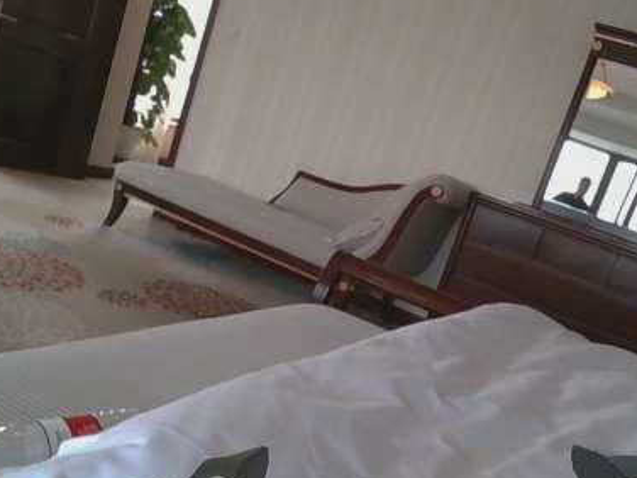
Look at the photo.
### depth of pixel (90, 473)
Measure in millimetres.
388 mm.

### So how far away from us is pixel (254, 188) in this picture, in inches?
170.3 in.

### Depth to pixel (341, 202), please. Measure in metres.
3.906 m.

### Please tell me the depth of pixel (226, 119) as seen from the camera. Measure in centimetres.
442.6 cm.

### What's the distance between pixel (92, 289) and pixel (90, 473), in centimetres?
249.6 cm.

